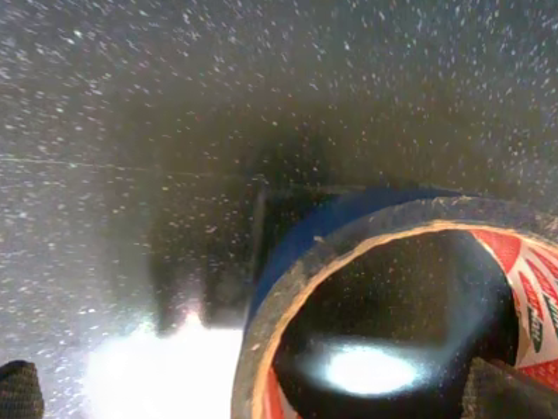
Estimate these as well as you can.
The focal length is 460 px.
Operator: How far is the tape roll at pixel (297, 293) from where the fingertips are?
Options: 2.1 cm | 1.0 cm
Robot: 2.1 cm
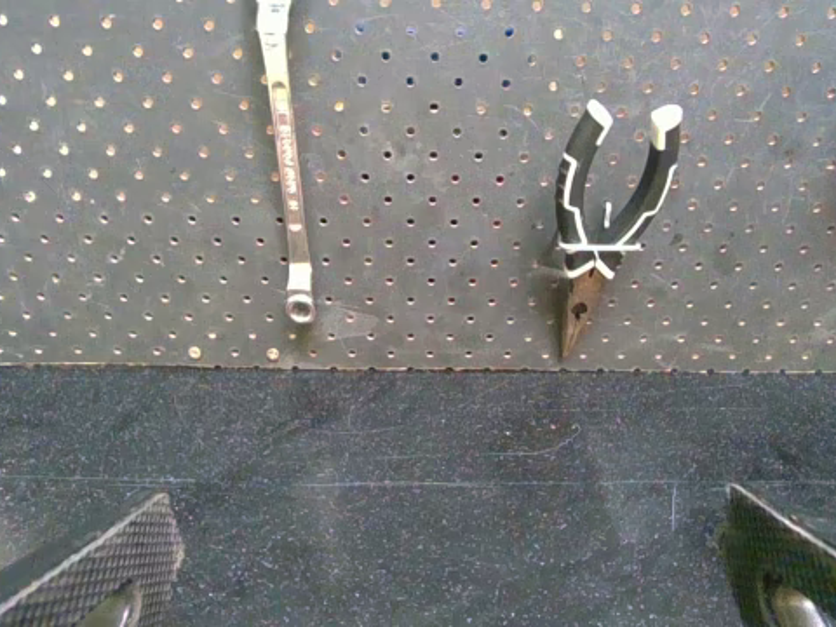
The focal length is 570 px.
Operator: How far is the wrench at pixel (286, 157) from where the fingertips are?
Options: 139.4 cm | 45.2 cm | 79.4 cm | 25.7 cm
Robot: 25.7 cm
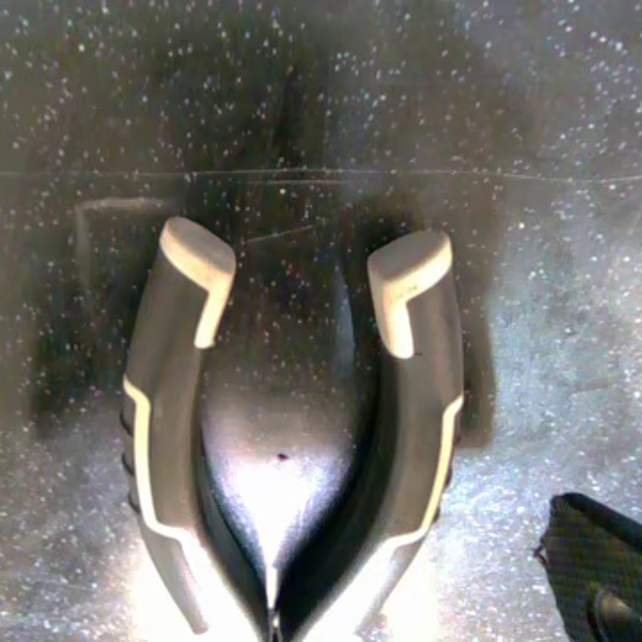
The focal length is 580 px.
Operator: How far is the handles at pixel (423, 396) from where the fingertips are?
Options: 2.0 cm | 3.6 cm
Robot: 3.6 cm
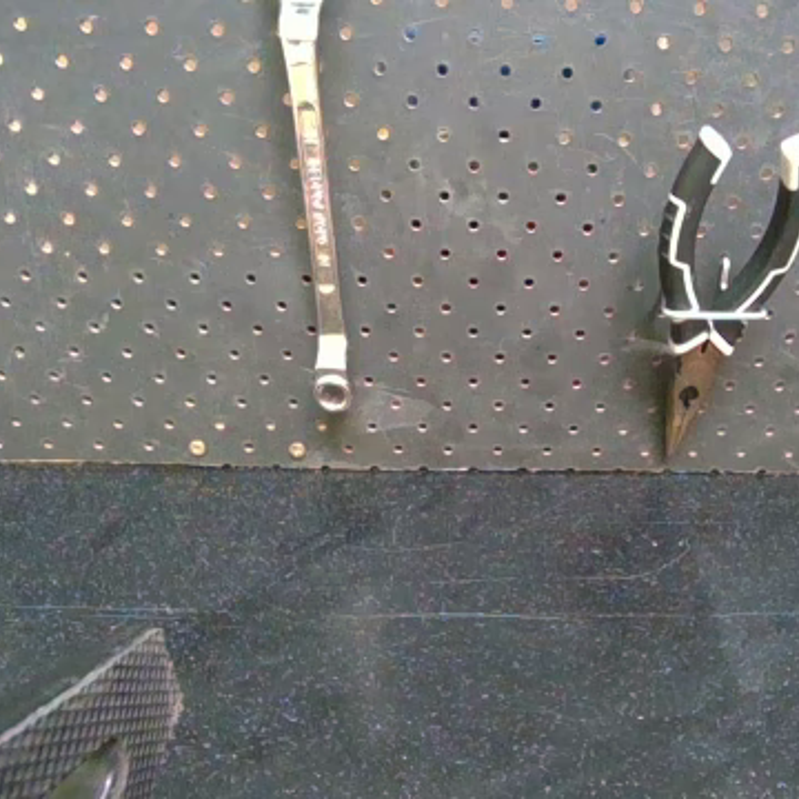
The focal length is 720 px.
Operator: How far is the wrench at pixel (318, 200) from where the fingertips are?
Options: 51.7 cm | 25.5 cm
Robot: 25.5 cm
